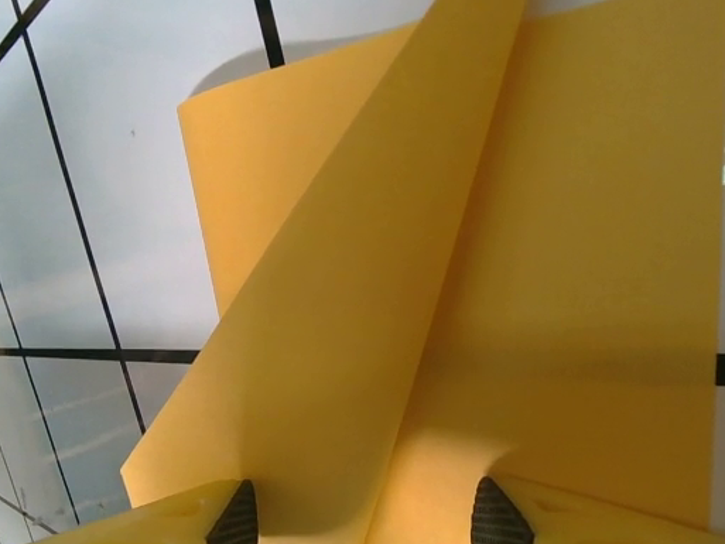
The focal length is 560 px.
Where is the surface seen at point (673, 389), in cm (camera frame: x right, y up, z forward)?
(3.8, -1.4, 6.8)

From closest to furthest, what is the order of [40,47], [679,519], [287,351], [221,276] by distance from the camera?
[679,519], [287,351], [221,276], [40,47]

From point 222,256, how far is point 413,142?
60mm

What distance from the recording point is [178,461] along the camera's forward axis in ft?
0.344

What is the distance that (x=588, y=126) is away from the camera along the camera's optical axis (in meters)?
0.068

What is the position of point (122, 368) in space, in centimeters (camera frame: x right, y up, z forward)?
(-7.6, -3.0, 17.4)

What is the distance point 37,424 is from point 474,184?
0.254 m

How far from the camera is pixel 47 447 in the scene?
251mm

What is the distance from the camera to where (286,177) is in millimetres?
102

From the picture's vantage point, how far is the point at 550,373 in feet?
0.257

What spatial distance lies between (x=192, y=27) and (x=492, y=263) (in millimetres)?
77

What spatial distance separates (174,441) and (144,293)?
59mm

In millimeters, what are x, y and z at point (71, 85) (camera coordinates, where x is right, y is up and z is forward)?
(-78, 50, 151)

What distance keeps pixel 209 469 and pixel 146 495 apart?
2.1cm

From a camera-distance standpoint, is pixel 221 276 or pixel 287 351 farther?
pixel 221 276

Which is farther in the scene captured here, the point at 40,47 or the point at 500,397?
the point at 40,47

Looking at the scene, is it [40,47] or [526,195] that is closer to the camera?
[526,195]

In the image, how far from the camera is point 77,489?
238 millimetres

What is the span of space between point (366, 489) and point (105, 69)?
11.6cm

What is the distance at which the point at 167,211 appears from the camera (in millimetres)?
134

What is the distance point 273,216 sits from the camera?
107mm

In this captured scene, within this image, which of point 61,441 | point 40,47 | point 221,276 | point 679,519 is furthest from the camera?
point 61,441

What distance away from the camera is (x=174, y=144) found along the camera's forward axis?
0.126 metres
